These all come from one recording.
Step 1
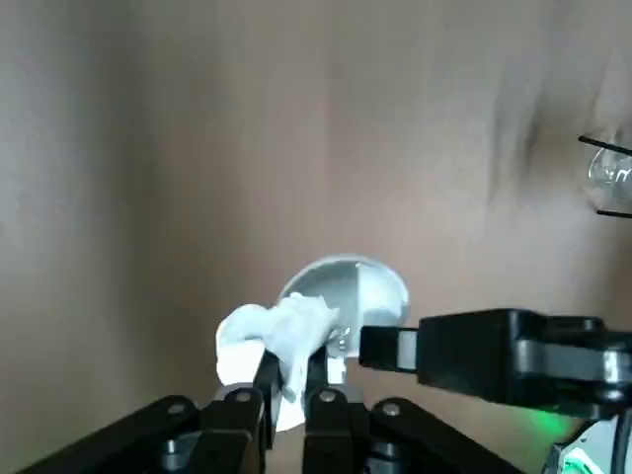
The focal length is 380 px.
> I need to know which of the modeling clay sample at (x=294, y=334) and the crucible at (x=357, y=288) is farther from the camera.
crucible
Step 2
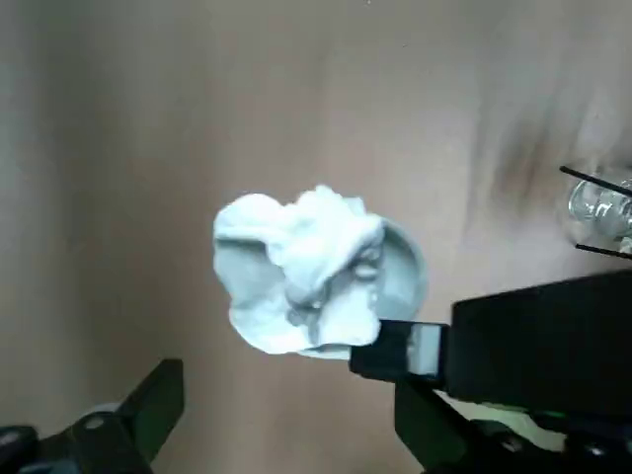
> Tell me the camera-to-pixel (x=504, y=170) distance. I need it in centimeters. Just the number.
39
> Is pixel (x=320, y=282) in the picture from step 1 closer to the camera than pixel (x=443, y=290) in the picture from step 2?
Yep
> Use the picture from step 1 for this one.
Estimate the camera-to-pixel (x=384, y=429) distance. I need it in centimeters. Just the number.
10
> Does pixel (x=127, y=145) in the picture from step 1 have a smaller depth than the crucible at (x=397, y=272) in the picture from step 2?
Nope
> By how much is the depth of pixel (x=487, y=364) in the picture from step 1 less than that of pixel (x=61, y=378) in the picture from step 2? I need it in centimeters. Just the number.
23
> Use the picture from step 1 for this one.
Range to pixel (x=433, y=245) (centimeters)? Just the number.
43
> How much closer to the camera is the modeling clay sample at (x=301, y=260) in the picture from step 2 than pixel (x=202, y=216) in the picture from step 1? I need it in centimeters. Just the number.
23
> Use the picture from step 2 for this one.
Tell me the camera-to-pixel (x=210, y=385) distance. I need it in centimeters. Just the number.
39
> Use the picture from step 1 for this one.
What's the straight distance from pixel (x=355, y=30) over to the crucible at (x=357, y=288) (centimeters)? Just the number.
26
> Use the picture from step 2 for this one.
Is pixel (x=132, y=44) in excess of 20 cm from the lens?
Yep
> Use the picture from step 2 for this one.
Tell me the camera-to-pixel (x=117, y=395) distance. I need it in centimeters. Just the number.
37
